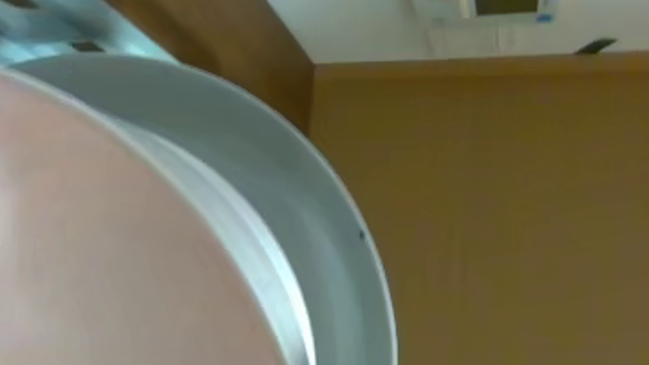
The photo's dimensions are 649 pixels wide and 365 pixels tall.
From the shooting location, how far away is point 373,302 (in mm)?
172

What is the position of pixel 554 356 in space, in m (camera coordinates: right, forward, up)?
(0.233, 0.601, -0.178)

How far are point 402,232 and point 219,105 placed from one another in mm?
499

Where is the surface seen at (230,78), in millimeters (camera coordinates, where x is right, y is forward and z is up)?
(-82, 509, 90)

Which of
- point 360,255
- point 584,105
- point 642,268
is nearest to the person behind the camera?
point 360,255

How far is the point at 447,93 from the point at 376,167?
0.388 ft

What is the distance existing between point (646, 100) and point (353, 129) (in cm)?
31.7

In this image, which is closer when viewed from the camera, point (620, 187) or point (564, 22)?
point (564, 22)

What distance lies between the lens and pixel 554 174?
25.34 inches

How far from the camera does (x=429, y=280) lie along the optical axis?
0.65 meters

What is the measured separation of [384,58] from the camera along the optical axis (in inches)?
27.29

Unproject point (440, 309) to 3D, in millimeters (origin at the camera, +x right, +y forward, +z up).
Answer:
(124, 635, -138)

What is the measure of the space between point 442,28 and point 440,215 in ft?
0.67

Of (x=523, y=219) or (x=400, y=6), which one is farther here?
(x=523, y=219)

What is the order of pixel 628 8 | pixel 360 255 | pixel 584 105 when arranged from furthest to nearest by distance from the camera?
pixel 584 105 > pixel 628 8 > pixel 360 255

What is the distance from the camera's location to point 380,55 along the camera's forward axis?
688mm

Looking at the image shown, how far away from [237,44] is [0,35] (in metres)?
0.34

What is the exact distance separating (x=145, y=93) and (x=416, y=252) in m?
0.51

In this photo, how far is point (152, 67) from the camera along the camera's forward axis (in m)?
0.19

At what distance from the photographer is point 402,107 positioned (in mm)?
698

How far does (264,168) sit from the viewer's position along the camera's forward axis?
185mm

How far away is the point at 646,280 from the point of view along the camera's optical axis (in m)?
0.60

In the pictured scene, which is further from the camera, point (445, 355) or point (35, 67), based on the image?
point (445, 355)
